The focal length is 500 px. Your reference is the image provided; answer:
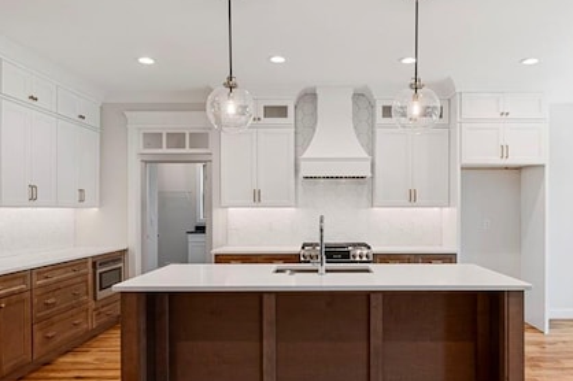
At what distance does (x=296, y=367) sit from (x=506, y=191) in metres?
4.00

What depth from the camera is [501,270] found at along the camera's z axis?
5912mm

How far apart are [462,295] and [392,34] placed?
2.12 metres

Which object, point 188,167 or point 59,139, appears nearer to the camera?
point 59,139

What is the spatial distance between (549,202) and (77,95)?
5431 millimetres

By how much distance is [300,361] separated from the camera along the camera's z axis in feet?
10.2

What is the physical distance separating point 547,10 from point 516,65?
131 cm

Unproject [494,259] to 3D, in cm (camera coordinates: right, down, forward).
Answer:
(253, 84, 591)

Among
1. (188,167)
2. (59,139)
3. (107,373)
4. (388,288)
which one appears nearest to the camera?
(388,288)

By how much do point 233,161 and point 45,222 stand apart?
81.4 inches

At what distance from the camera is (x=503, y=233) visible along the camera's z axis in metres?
5.91

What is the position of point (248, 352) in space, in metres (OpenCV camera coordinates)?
(-0.23, 1.01, 3.11)

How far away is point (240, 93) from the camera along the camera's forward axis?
3.18 metres

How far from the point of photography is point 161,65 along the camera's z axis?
16.2ft

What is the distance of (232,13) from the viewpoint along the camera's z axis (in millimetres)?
3625

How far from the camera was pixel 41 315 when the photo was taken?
428 centimetres

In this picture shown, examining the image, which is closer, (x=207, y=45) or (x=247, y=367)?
(x=247, y=367)

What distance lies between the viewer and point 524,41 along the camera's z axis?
4.06m

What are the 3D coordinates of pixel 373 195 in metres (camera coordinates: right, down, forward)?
(1.01, 0.06, 5.75)

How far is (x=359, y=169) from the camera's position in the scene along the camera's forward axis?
18.1 feet

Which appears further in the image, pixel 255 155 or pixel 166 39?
pixel 255 155

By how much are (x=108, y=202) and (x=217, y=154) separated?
1.42m

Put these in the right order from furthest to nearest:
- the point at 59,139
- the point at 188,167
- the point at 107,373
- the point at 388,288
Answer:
the point at 188,167, the point at 59,139, the point at 107,373, the point at 388,288
